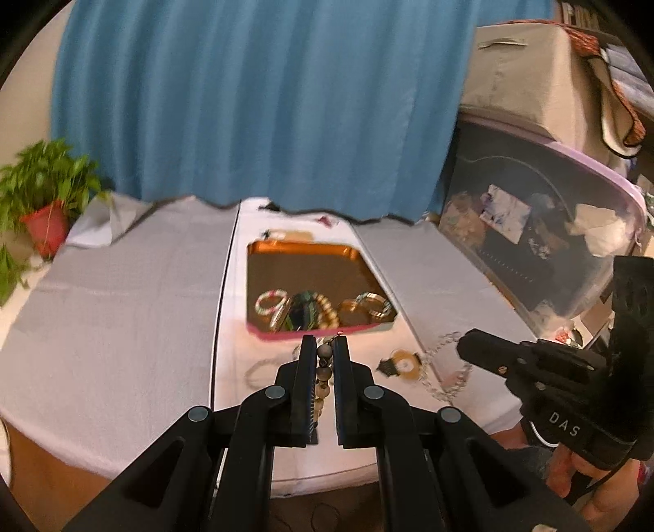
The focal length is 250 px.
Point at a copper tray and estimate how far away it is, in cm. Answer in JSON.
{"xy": [334, 270], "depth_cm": 53.0}
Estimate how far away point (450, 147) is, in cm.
69.9
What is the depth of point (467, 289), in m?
0.549
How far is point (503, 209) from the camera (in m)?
0.538
